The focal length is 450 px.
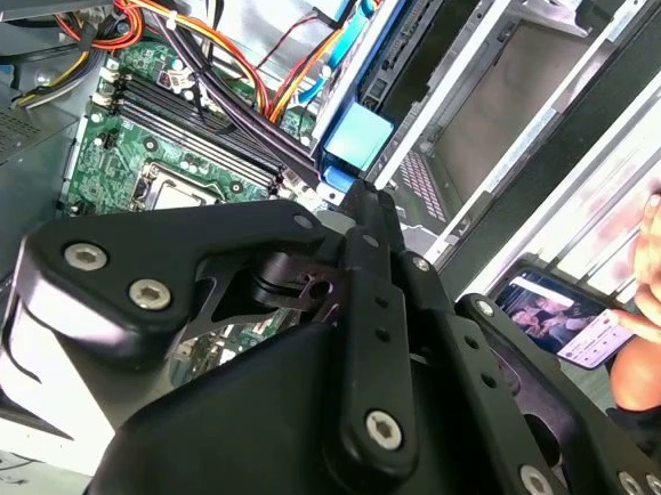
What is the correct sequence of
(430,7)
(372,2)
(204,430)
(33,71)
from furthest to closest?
(33,71), (372,2), (430,7), (204,430)

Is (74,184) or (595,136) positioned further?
(74,184)

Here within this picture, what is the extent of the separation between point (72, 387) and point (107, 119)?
1.087 ft

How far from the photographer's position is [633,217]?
1.314ft

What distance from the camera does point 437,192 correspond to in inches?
11.62

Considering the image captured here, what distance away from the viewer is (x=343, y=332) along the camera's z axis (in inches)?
3.23

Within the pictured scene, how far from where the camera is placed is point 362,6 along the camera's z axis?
24.0 cm

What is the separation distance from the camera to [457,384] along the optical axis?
85 millimetres

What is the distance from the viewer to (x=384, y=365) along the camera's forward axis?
76 mm

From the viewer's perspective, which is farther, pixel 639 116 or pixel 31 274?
pixel 639 116

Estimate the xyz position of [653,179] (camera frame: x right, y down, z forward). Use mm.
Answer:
(277, -58, 381)

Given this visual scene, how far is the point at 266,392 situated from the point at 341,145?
0.157 metres

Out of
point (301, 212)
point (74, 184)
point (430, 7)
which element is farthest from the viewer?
point (74, 184)

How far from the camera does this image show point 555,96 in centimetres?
18.5

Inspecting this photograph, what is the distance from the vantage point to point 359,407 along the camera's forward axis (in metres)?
0.066

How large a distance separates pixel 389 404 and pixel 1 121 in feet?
1.164

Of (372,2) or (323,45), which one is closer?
(372,2)

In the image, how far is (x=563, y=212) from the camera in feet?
1.312

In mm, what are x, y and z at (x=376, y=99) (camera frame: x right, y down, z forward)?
(21, -66, 201)

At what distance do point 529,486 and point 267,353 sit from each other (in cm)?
4.5

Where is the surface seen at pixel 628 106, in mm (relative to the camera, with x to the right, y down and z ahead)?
(121, -57, 180)

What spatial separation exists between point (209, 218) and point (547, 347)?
46.4cm

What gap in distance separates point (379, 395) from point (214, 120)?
1.007 feet
